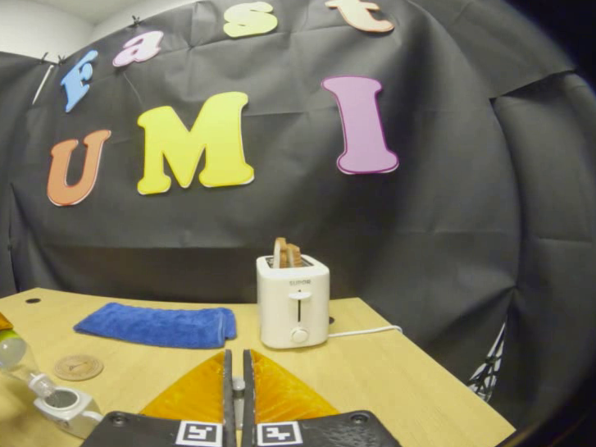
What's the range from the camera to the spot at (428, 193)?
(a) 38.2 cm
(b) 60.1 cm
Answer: b
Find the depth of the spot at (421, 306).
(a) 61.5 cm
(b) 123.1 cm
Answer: a
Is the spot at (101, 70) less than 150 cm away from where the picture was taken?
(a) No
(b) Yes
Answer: b
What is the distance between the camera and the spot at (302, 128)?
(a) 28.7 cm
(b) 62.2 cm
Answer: b
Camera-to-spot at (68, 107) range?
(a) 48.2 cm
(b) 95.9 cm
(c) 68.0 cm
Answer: c
